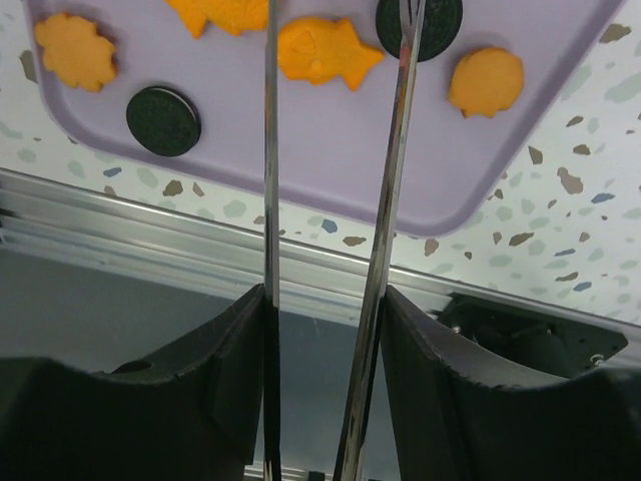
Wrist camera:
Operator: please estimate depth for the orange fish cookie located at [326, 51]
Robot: 22.1 cm
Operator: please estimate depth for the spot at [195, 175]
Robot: 28.5 cm
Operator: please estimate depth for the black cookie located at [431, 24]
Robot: 21.2 cm
